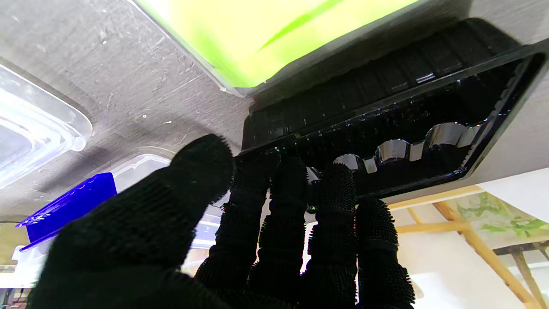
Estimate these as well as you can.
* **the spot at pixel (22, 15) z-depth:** 8.4 cm
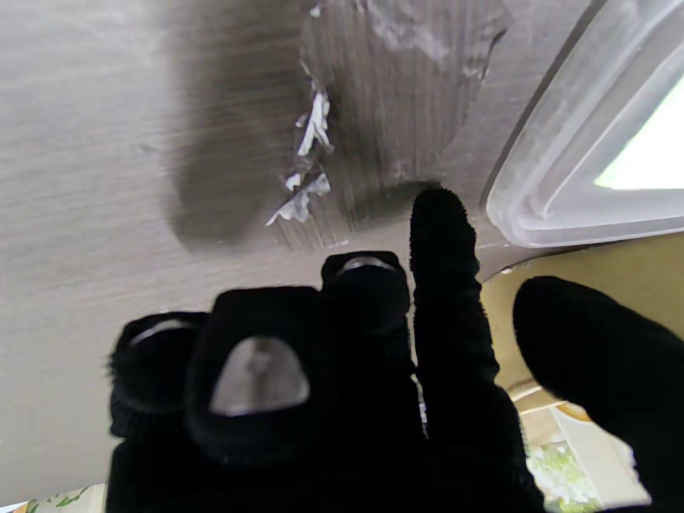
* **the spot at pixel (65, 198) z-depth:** 9.5 cm
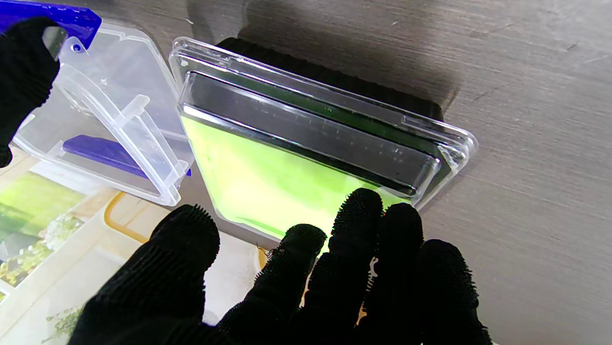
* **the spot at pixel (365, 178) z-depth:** 13.7 cm
